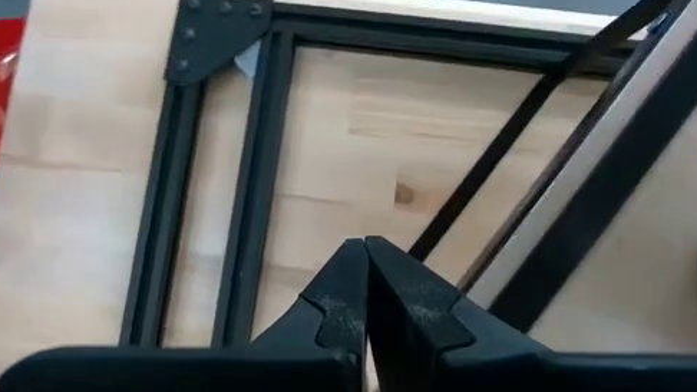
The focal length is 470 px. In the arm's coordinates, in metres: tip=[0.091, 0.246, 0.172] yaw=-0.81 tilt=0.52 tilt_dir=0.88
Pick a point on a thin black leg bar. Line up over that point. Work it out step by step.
Thin black leg bar: pixel (243, 267)
Going straight down, the gripper lands at: (355, 255)
Error right in the picture ≈ -0.068 m
Error up in the picture ≈ -0.007 m
Picture right, in the arm's axes = (cos(yaw), sin(yaw)) = (cos(-0.81), sin(-0.81)) = (0.689, -0.724)
Picture up, in the arm's axes = (-sin(yaw), cos(yaw)) = (0.724, 0.689)
Move = error right × picture right + error up × picture up = -0.068 × (0.689, -0.724) + (-0.007) × (0.724, 0.689) = (-0.052, 0.044) m
New position = tip + move = (0.091, 0.246) + (-0.052, 0.044) = (0.039, 0.290) m
Length of the move = √((-0.052)² + 0.044²) = 0.068 m
Lined up already (within 0.02 m)? 0.068 ≥ 0.02, so no
